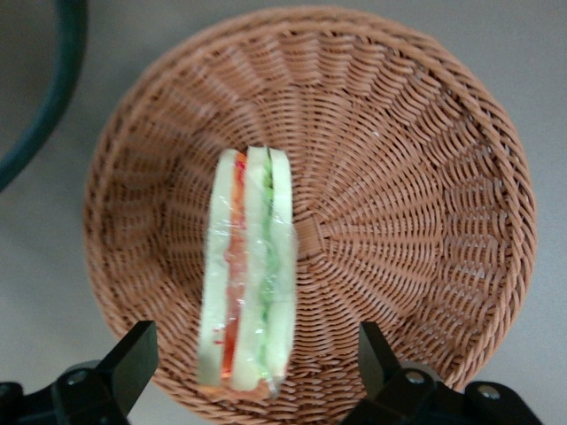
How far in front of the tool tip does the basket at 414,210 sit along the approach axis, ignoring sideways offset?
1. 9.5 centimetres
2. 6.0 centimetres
1
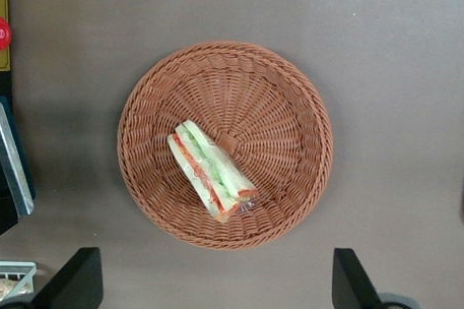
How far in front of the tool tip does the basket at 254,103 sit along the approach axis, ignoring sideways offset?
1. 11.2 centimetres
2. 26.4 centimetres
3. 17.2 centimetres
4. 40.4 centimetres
4
